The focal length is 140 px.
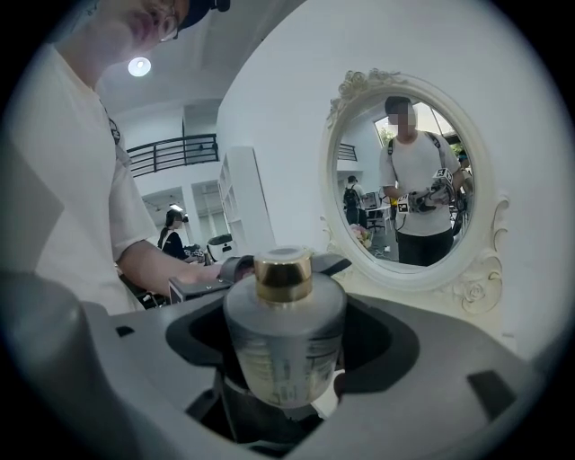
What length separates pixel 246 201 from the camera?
42.72 inches

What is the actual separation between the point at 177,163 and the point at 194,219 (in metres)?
1.492

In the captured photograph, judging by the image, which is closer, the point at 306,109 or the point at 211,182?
the point at 306,109

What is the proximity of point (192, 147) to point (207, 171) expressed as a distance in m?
0.805

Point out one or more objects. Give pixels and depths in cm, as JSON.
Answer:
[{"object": "bottle", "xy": [284, 338], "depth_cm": 6.5}]

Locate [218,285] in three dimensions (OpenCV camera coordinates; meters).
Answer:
(-0.070, 0.058, 0.123)

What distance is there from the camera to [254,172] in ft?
3.671

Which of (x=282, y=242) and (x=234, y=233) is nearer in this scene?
(x=282, y=242)

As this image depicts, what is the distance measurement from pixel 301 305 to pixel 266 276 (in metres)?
0.029

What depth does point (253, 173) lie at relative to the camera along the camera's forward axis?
3.655 feet

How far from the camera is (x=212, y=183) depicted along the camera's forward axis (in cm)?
313.3

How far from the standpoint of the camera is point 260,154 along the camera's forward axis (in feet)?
3.293

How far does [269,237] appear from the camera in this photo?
118.8 cm

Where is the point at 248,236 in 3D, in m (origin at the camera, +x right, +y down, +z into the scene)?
(-0.320, 0.069, 1.089)

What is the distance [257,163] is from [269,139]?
333mm

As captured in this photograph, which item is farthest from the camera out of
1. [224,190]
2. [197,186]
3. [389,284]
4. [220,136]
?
[197,186]

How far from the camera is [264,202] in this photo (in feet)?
3.811

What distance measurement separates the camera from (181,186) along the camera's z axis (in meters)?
2.506
